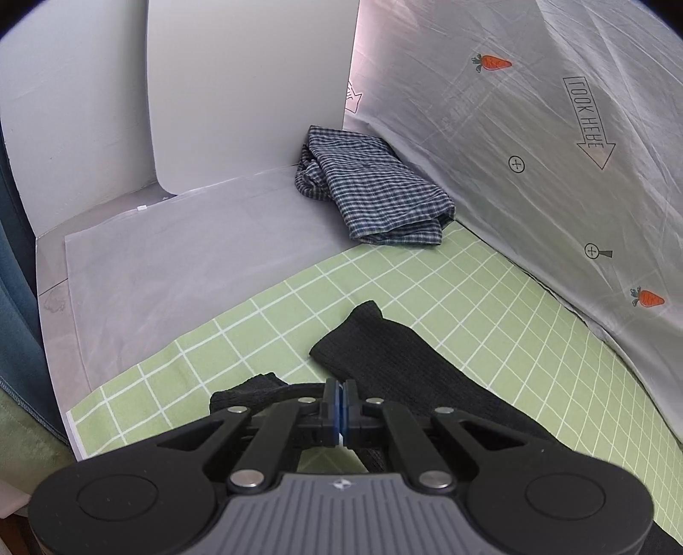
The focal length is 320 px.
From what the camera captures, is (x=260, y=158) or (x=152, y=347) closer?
(x=152, y=347)

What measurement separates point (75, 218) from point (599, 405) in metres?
0.876

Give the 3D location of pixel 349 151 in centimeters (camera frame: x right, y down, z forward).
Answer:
(1.4, -28.4, 51.4)

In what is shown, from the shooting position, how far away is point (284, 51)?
386 millimetres

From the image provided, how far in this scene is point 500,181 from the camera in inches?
18.09

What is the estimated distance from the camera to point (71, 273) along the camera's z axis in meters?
0.308

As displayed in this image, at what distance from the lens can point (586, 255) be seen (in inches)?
16.07

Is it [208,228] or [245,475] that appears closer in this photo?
[245,475]

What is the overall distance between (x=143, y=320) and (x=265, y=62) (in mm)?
426

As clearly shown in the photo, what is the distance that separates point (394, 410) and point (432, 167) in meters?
0.560

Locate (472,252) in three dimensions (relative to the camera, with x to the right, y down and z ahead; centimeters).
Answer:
(21.6, -9.9, 48.7)

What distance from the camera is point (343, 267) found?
1.311 feet

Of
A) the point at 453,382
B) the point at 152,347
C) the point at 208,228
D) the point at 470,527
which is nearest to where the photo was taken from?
the point at 470,527

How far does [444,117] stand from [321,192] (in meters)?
0.270

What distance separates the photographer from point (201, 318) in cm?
31.7

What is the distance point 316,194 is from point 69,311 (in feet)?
1.321

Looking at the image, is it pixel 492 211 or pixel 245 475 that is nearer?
pixel 245 475

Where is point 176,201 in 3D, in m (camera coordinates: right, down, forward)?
(-0.258, -0.175, 0.433)

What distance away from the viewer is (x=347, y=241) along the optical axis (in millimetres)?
443

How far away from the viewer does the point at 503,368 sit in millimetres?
352

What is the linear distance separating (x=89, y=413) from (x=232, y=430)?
0.257m

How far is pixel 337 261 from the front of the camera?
0.402 metres

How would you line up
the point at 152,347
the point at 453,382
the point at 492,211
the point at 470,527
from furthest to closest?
1. the point at 492,211
2. the point at 453,382
3. the point at 152,347
4. the point at 470,527
